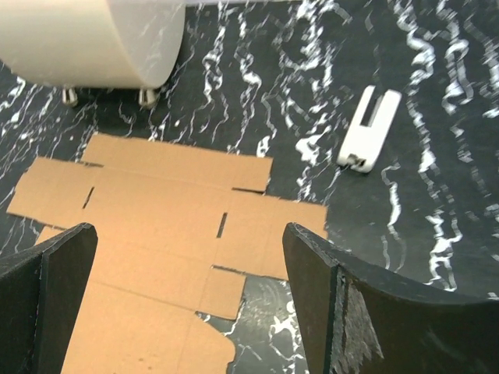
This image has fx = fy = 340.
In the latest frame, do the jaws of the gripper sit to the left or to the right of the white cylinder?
right

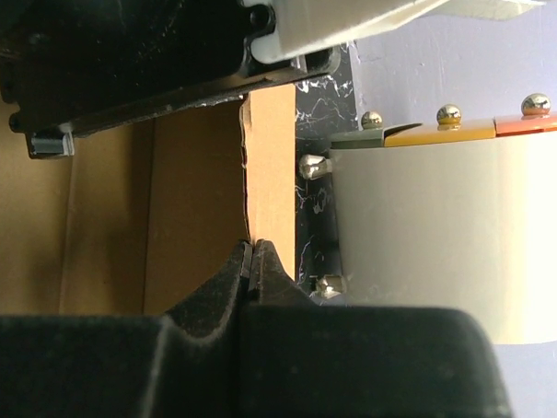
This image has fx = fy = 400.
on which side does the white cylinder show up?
right

